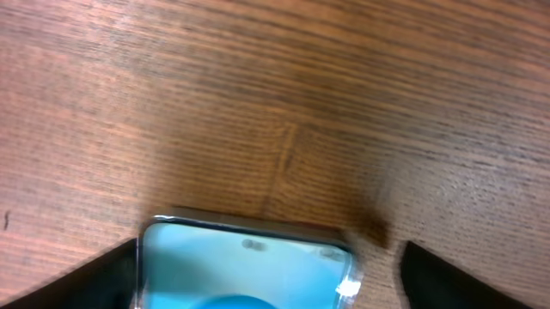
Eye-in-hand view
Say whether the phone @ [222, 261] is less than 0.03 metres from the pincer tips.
Yes.
